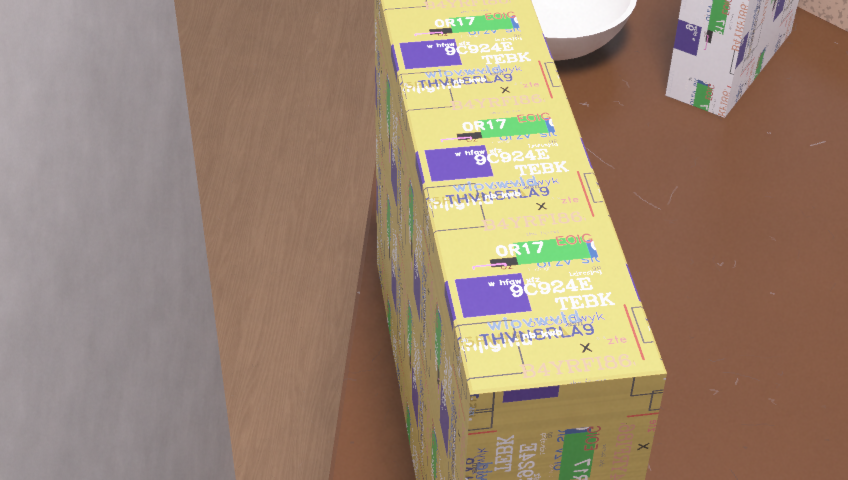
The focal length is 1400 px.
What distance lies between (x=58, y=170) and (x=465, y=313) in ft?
1.606

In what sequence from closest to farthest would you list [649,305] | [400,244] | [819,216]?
[400,244] → [649,305] → [819,216]

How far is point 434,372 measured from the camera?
459mm

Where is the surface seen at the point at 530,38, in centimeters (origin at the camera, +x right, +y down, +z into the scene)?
(3.8, -7.2, 50.1)

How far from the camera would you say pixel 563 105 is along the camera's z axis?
1.552 ft

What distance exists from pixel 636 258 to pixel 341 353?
1.124 meters

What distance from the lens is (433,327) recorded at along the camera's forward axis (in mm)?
451

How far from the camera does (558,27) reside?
0.774m

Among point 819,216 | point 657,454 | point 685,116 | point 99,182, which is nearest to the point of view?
point 657,454

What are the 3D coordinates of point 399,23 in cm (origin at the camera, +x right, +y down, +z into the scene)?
(-0.9, -7.8, 50.6)

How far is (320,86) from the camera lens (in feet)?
7.013

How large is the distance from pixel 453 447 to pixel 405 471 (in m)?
0.134

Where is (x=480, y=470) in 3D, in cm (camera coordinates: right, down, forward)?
(1.6, 6.7, 40.7)

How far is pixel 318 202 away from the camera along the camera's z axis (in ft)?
6.389

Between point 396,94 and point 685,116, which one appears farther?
point 685,116

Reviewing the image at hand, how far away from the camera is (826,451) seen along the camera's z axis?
1.867ft

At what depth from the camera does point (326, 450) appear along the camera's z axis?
64.43 inches

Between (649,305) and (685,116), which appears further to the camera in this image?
(685,116)

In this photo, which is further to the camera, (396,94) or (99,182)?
(99,182)

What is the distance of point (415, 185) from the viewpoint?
46.4 cm

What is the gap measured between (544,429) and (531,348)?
0.079 feet

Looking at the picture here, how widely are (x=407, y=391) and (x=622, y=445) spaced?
16.1cm

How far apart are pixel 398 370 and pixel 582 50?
0.233 metres
